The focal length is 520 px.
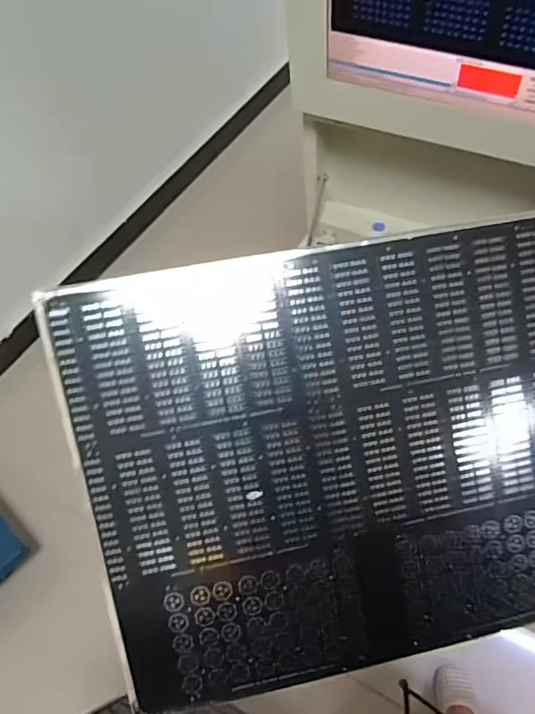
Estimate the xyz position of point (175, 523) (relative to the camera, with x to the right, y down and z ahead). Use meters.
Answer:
(-0.063, 0.118, 0.359)

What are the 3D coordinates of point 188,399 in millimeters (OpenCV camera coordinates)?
(-52, 31, 360)

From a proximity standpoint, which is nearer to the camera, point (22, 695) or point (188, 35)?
point (22, 695)

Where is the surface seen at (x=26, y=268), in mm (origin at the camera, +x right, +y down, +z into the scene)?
(-785, -279, 1818)

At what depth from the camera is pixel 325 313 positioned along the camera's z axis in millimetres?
362

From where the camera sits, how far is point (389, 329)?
1.190ft

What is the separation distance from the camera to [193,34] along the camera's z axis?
6.952 feet

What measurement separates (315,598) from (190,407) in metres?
0.165

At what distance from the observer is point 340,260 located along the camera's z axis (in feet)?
1.184

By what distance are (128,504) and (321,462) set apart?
13.7cm

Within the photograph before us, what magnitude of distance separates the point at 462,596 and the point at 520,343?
0.192 meters

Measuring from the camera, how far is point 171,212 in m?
1.934

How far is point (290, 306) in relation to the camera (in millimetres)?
358

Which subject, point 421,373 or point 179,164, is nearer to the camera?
point 421,373

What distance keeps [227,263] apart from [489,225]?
0.612 feet

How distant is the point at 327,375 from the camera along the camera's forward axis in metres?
0.362

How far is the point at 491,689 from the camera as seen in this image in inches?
53.27

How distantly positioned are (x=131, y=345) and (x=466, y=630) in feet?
1.053

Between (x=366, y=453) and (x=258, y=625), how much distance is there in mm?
147

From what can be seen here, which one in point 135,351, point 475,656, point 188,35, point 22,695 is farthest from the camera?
point 188,35

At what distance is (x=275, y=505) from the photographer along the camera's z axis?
1.183ft

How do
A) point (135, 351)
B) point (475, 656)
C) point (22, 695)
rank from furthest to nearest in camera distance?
point (475, 656), point (22, 695), point (135, 351)

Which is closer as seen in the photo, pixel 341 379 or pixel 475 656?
pixel 341 379
